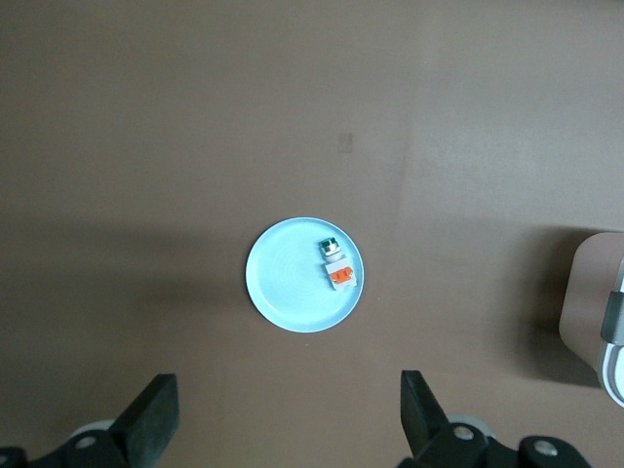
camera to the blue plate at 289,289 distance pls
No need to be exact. Approx. 60 centimeters
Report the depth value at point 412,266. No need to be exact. Approx. 60 centimeters
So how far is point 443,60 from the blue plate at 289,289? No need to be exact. Approx. 42 centimeters
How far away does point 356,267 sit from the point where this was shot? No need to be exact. Approx. 59 centimeters
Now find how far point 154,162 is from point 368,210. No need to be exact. Approx. 34 centimeters
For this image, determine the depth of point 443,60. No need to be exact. Approx. 56 centimeters
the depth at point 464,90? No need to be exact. Approx. 56 centimeters
